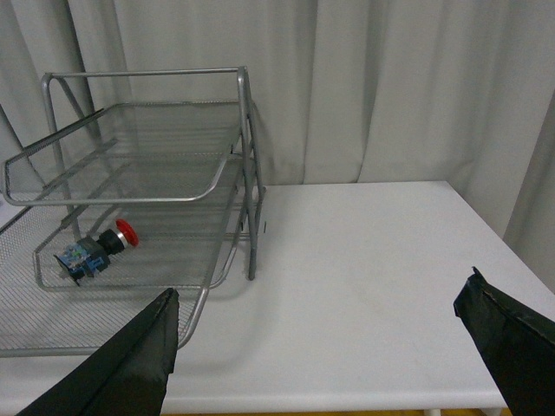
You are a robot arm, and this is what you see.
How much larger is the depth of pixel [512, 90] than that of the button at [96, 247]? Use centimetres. 19.8 centimeters
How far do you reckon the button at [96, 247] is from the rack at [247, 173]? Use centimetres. 22.0 centimeters
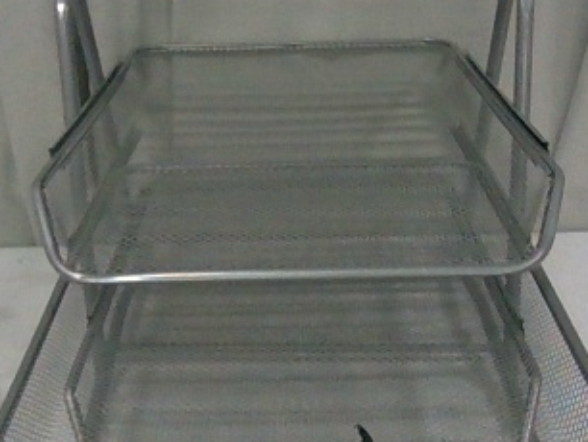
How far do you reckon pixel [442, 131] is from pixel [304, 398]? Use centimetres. 27.9 centimeters
